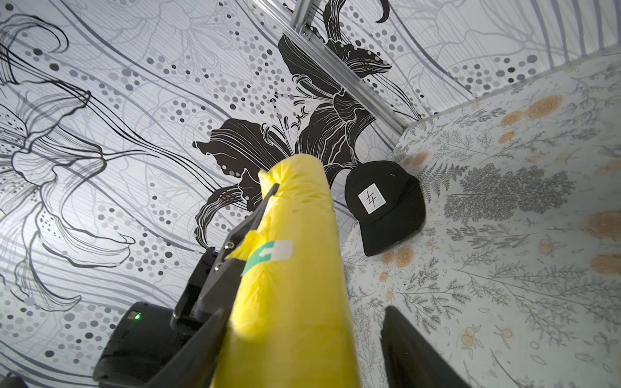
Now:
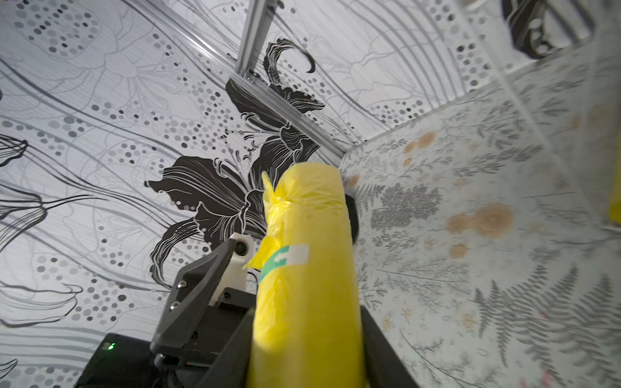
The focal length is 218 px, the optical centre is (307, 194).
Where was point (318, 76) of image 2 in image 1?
[390, 27]
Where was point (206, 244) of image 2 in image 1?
[248, 213]
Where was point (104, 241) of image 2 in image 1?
[154, 197]
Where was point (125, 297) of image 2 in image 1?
[171, 254]
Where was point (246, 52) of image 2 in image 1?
[304, 2]
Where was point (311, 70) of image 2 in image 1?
[383, 18]
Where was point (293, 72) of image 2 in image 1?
[358, 23]
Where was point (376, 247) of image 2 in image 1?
[452, 241]
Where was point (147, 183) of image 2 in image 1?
[195, 144]
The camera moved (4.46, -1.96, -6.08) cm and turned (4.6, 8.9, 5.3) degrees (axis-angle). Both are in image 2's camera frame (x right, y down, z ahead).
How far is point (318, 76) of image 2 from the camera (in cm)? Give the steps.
In image 1: (390, 27)
Lens distortion: small, but non-square pixels can throw off triangulation
Depth by eye ≈ 58.6 cm
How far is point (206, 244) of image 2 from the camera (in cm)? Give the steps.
In image 1: (248, 213)
Lens distortion: small
Without the rotation = (248, 213) rotated by (-4.6, -8.9, -5.3) degrees = (212, 240)
Parallax in x = 212 − 206 = 6 px, too small to triangulate
Depth by eye ≈ 62.2 cm
